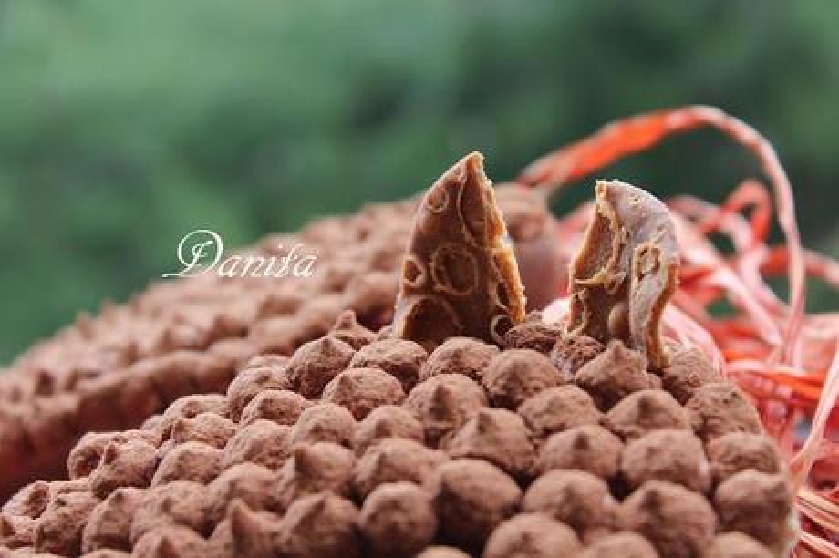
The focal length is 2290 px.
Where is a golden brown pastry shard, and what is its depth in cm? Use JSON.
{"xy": [458, 263], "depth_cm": 45.8}
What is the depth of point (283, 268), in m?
0.618
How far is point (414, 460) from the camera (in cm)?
40.7
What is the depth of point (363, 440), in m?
0.416
